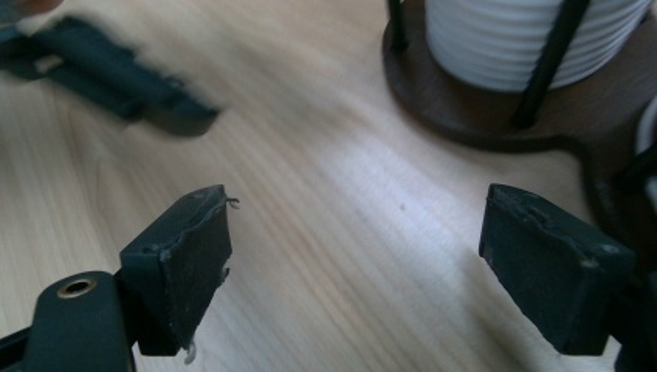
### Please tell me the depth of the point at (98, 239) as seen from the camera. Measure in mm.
164

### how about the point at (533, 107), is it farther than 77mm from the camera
yes

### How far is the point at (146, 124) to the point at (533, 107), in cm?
19.0

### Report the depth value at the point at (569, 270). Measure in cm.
6.2

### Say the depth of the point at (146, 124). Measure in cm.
19.1

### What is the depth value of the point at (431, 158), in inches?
5.6

